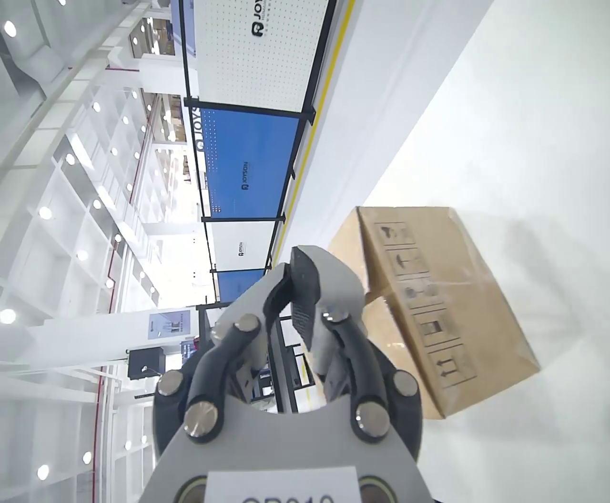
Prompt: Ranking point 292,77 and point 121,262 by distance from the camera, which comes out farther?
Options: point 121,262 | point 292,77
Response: point 121,262

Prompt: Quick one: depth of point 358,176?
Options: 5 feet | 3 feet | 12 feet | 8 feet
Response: 5 feet

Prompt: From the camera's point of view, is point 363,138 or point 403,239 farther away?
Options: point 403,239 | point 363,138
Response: point 363,138

